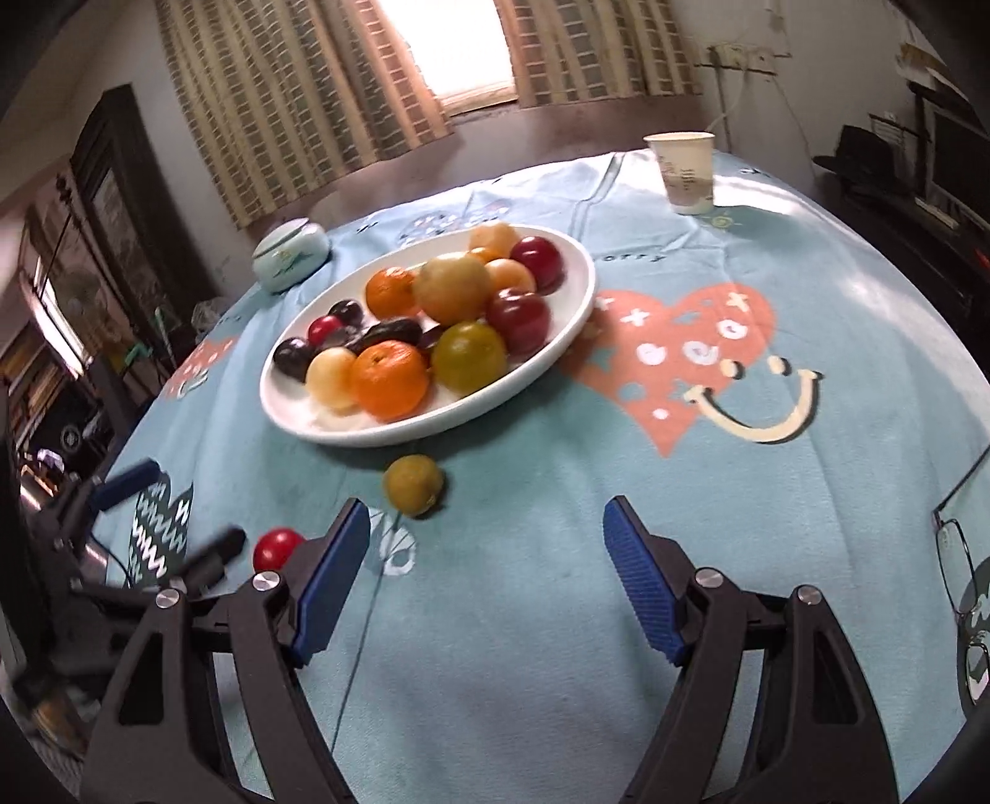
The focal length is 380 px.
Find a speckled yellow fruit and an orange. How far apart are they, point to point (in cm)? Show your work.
Speckled yellow fruit: at (414, 481), depth ≈ 16.6 cm
Orange: at (390, 378), depth ≈ 19.9 cm
Offset across the image ≈ 5.2 cm
Depth offset = 19.9 − 16.6 = 3.3 cm
Distance = √(offset across the image² + depth offset²) = √(5.2² + 3.3²) = 6.2 cm
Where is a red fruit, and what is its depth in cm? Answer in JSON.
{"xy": [534, 252], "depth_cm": 25.6}
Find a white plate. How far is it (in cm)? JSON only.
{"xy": [286, 403], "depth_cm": 23.9}
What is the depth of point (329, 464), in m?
0.218
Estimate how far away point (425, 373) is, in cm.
21.2
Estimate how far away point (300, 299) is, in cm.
45.0
